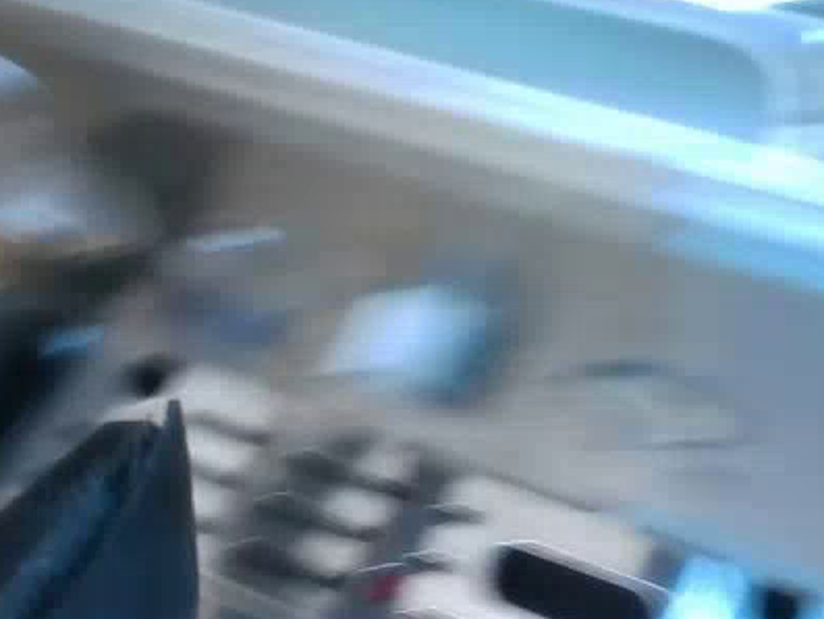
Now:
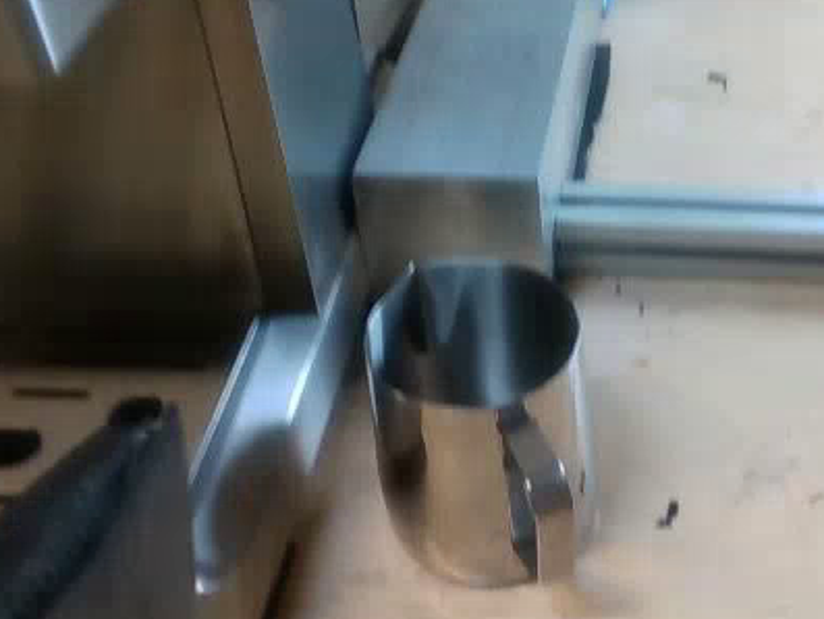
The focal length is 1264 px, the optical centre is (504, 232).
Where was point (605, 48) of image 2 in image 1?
out of view
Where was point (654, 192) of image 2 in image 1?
out of view
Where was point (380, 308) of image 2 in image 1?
out of view
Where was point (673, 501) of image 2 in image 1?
out of view
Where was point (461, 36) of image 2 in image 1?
out of view
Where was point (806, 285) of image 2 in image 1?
out of view
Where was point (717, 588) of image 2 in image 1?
out of view
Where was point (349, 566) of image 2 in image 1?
out of view
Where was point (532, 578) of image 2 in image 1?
out of view
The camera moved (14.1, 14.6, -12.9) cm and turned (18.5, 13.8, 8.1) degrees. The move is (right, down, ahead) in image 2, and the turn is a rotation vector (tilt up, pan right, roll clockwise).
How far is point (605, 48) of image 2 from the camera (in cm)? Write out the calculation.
Same point in image 1: out of view, so can't triangulate
Depth by eye ≈ 69.5 cm
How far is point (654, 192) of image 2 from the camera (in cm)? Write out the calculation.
Same point in image 1: out of view, so can't triangulate
Depth by eye ≈ 55.0 cm
